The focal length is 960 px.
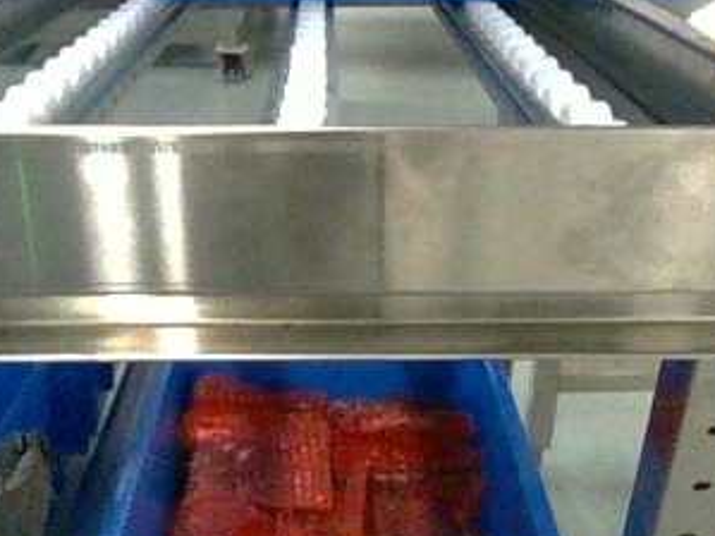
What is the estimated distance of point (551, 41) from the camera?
772 millimetres

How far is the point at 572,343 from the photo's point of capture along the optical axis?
395 millimetres

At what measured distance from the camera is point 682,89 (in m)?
0.533

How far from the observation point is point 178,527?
0.880 m

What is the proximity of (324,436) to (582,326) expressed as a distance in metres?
0.600

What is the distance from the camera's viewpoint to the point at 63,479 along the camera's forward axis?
1.041 meters

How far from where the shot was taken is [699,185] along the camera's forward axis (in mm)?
364

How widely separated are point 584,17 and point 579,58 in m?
0.030

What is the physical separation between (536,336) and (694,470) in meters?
0.305

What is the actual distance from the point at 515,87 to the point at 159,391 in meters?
0.489

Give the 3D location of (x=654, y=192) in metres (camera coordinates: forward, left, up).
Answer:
(0.365, -0.112, 0.029)

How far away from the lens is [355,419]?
97.8 cm

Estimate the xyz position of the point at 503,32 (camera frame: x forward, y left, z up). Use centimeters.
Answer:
(68.9, -10.4, 17.0)

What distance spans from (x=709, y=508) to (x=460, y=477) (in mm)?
346

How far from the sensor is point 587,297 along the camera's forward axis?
38.6cm

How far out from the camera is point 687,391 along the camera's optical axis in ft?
2.005

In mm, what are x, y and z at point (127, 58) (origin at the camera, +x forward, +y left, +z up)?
(678, 163, 149)
